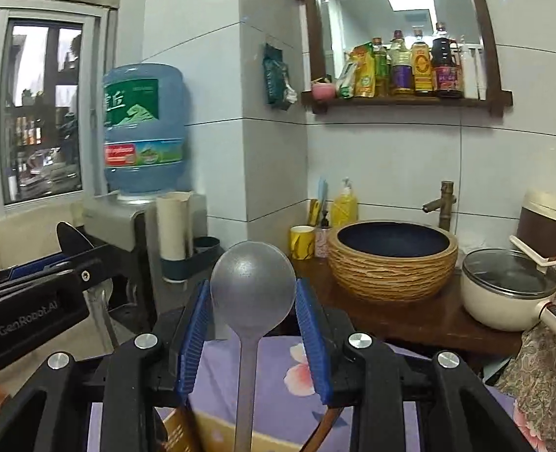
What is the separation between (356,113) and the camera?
1029 mm

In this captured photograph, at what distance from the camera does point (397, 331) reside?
636mm

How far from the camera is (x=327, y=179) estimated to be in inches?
45.24

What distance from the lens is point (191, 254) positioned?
789 mm

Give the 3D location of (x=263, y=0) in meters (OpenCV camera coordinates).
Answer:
(-0.035, -0.747, 0.799)

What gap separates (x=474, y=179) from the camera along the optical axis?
0.865 meters

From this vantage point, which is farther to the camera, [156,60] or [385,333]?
[156,60]

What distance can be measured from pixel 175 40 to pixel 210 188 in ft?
1.796

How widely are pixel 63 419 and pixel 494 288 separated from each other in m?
0.706

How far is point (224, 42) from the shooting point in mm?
767

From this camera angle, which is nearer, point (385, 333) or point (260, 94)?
point (385, 333)

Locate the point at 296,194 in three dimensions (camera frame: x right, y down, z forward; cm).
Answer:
(6.9, -11.8, 112.2)

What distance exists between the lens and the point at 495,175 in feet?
2.694

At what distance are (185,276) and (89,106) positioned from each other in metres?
0.699

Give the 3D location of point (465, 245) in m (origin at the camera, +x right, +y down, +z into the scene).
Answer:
(0.671, 0.077, 0.928)

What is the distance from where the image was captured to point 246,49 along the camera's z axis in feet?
2.533

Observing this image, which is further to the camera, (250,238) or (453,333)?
(250,238)

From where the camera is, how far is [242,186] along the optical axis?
860 millimetres

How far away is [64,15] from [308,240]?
3.998ft

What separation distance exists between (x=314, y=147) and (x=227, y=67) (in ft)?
1.609

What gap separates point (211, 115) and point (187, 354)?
2.877 feet
